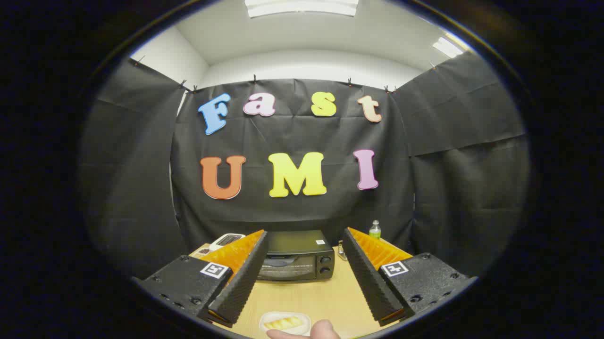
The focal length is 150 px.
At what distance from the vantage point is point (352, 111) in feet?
3.51

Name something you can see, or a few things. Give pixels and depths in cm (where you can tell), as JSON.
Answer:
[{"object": "small white plate", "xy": [305, 321]}, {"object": "black toaster oven", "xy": [299, 256], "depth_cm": 46.6}, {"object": "green label", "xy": [375, 235]}, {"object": "wooden table", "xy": [311, 296]}]

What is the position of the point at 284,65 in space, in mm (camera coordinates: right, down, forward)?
(-226, -1276, 1187)

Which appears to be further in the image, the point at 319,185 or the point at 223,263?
the point at 319,185

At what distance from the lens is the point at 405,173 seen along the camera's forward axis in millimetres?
1008

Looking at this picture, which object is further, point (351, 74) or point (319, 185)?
point (351, 74)

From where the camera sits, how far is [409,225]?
37.46 inches

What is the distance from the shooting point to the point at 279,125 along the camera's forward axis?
39.34 inches

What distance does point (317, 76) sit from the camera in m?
1.16

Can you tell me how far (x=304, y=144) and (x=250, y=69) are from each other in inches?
46.91

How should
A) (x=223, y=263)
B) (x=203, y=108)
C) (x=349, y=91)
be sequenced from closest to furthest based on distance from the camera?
1. (x=223, y=263)
2. (x=203, y=108)
3. (x=349, y=91)

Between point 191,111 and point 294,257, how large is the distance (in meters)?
1.39

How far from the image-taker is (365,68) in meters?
1.25

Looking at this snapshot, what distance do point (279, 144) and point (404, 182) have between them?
985 mm

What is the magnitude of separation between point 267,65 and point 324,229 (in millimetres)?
1823

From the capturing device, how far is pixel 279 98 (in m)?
1.03

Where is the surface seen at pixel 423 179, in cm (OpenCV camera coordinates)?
(88.4, 7.1, 88.4)

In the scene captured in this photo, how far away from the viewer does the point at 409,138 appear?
1.02 meters
